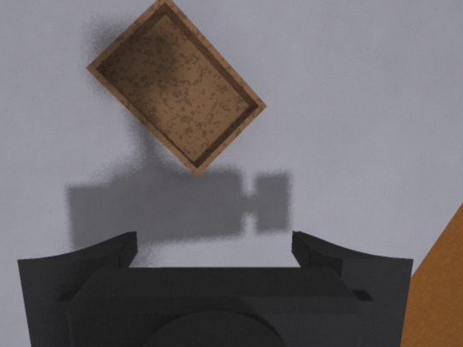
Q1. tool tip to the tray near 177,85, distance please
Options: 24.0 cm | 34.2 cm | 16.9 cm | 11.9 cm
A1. 11.9 cm

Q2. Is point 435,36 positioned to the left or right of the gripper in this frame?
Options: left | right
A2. right

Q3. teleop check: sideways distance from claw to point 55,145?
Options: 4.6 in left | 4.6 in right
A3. 4.6 in left

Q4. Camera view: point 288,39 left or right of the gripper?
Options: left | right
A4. right

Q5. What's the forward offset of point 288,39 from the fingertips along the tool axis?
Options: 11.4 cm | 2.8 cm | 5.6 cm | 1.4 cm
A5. 5.6 cm

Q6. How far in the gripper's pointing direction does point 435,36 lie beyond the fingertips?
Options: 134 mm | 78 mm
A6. 78 mm

